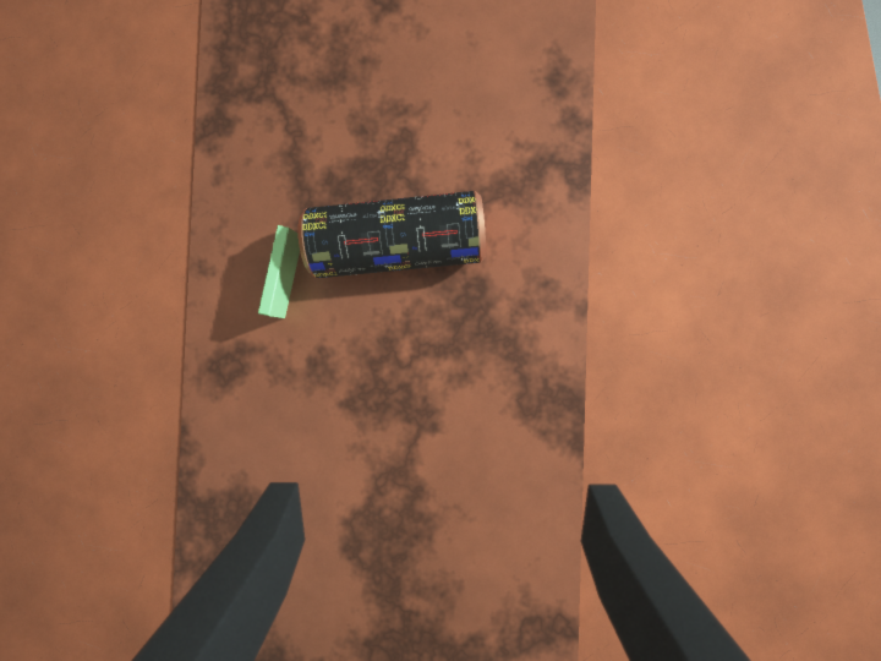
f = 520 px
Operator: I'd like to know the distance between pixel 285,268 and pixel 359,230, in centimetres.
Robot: 7.4
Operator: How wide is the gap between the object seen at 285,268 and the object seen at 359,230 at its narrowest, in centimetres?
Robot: 1.1
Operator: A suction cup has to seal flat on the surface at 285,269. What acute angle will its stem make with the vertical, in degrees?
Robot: 89
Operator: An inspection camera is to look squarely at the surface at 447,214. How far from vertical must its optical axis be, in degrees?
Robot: 11
